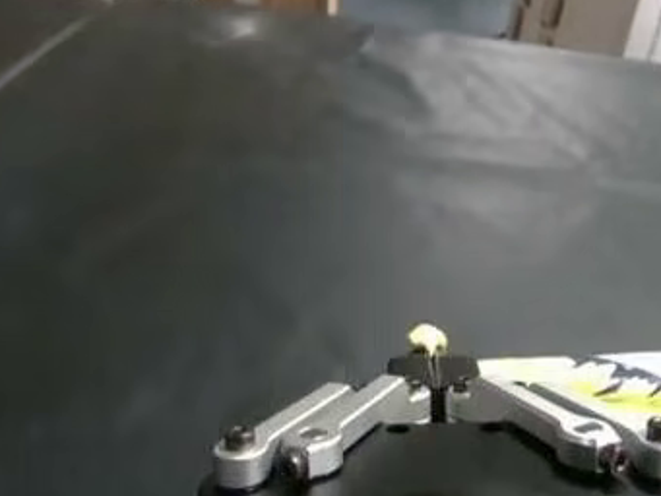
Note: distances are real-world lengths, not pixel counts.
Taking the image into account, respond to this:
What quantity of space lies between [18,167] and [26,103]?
2.62 inches

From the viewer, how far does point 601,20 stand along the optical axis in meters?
1.198

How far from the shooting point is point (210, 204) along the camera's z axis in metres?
0.321

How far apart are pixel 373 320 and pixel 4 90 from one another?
27.2cm

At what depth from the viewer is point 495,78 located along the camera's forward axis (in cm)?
45.2

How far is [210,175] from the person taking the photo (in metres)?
0.340

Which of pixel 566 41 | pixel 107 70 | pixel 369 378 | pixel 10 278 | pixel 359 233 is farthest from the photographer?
pixel 566 41

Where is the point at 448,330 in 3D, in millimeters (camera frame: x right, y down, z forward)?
(50, 35, 267)

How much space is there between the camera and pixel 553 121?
410 millimetres

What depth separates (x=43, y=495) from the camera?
21.0cm

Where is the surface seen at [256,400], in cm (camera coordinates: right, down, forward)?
(-2.6, 5.5, 23.8)

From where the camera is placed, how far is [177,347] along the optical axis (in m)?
0.254

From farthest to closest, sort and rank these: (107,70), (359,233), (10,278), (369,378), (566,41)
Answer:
(566,41) > (107,70) > (359,233) > (10,278) > (369,378)

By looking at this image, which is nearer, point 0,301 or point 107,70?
point 0,301

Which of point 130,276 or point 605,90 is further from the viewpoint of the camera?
point 605,90

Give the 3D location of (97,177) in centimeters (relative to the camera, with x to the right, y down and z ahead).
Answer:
(-11.6, -3.6, 33.4)

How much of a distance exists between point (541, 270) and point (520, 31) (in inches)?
61.86

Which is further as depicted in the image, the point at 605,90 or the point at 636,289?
the point at 605,90

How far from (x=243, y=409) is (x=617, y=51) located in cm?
114.8

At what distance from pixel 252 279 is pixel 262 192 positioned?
0.209 ft

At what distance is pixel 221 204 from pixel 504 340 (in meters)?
0.152

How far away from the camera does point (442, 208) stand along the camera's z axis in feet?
1.086

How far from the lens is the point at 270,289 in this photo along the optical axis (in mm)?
280
